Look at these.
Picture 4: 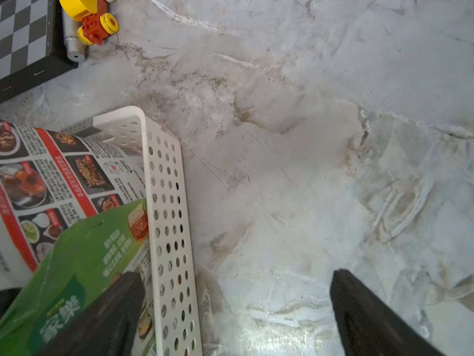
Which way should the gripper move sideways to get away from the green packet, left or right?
right
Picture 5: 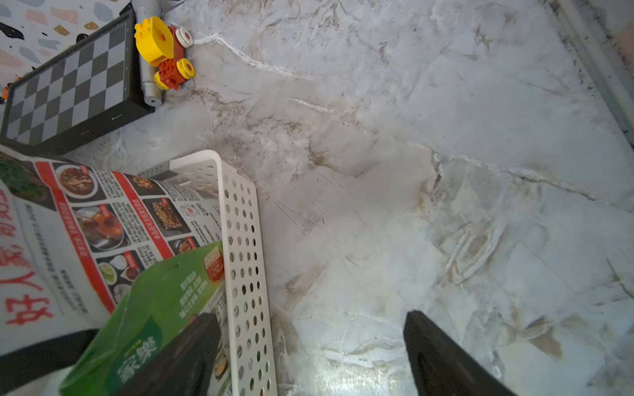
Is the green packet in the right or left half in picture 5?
left
